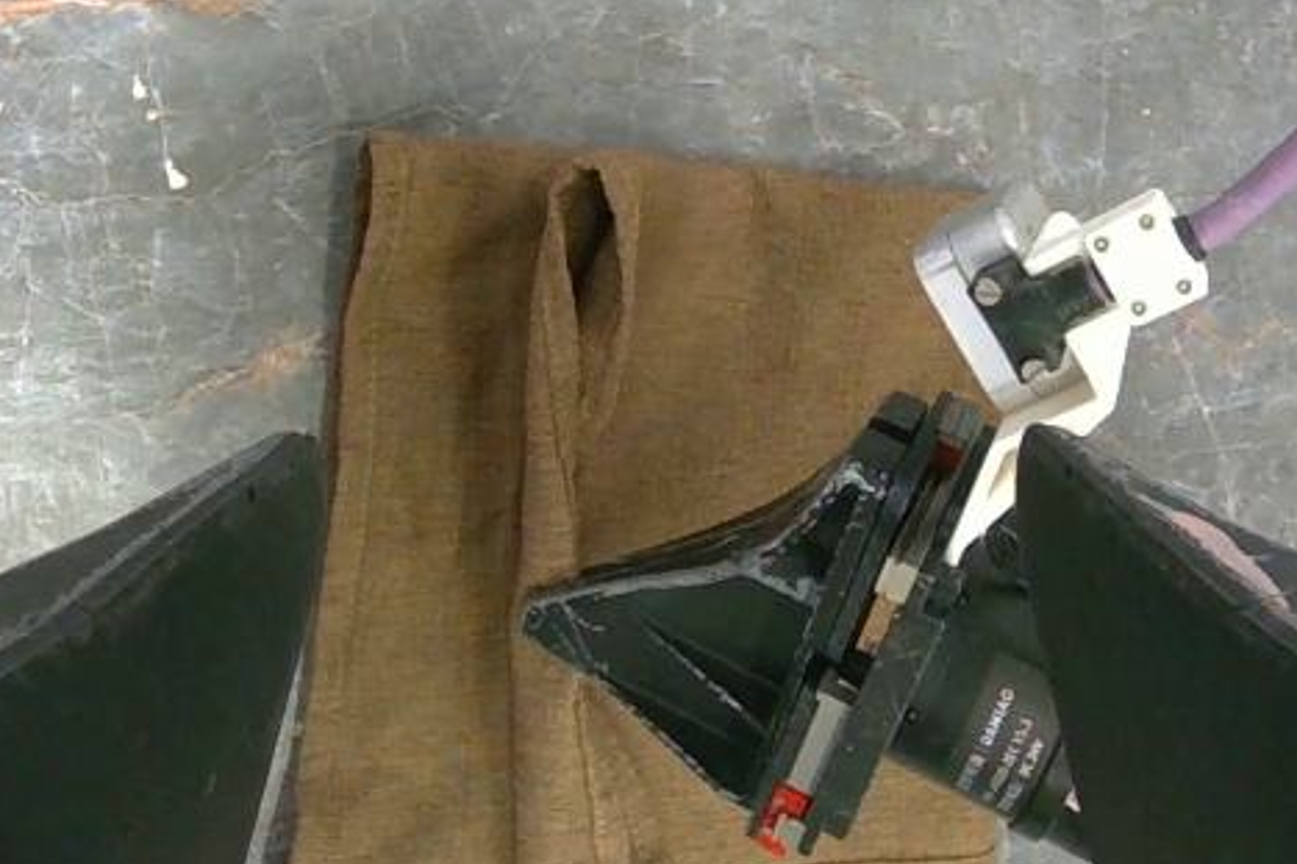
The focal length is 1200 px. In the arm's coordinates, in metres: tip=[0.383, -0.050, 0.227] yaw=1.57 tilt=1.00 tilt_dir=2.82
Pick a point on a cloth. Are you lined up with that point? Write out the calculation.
Cloth: at (640, 323)
Where the gripper would land if it went straight down: (347, 404)
Offset right in the picture ≈ 0.091 m
Offset up in the picture ≈ 0.023 m
Picture right, in the arm's axes = (cos(yaw), sin(yaw)) = (cos(1.57), sin(1.57)) = (0.001, 1.000)
Picture up, in the arm's axes = (-sin(yaw), cos(yaw)) = (-1.000, 0.001)
Move = offset right × picture right + offset up × picture up = 0.091 × (0.001, 1.000) + 0.023 × (-1.000, 0.001) = (-0.023, 0.091) m
New position = tip + move = (0.383, -0.050) + (-0.023, 0.091) = (0.360, 0.041) m
Distance to move = √((-0.023)² + 0.091²) = 0.094 m
Lined up (within 0.02 m)? 0.094 ≥ 0.02, so no
